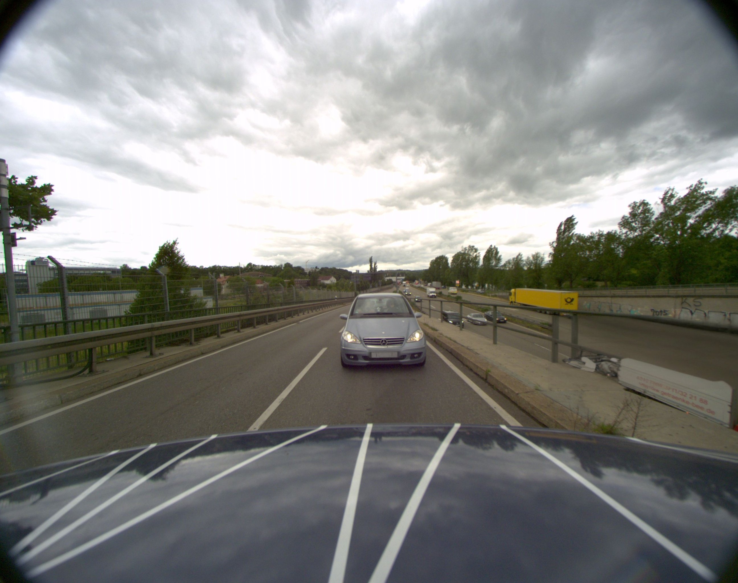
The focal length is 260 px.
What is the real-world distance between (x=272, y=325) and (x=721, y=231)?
64718 millimetres

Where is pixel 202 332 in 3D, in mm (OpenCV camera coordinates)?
(-5860, 1326, 9016)

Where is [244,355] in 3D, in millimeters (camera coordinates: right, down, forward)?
(-3595, 1736, 7394)

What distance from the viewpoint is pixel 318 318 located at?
17945 mm

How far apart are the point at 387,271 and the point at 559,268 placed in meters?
39.1

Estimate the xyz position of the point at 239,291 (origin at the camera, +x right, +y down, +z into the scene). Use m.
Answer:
(-6.10, -0.15, 12.06)

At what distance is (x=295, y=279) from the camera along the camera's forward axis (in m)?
27.2

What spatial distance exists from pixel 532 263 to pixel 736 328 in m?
58.1

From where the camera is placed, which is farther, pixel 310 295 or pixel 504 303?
pixel 504 303

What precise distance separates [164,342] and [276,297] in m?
8.95

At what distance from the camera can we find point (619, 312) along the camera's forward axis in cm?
3663

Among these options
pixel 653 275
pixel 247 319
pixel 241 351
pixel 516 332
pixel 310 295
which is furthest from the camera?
pixel 653 275

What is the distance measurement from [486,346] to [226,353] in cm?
740

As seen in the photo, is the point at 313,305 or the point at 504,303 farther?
the point at 504,303

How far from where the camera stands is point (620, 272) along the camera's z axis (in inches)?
1821

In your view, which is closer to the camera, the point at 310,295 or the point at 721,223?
the point at 310,295

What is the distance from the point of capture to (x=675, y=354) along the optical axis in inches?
411

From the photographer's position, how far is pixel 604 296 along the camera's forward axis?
3917cm

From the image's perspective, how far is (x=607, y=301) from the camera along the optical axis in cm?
3867

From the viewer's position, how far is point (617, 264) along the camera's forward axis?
4539 cm

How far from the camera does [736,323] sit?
2460 cm

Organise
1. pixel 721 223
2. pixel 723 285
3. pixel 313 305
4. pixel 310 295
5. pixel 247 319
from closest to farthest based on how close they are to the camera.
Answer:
pixel 247 319 → pixel 313 305 → pixel 310 295 → pixel 723 285 → pixel 721 223

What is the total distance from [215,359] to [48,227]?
4.85 metres
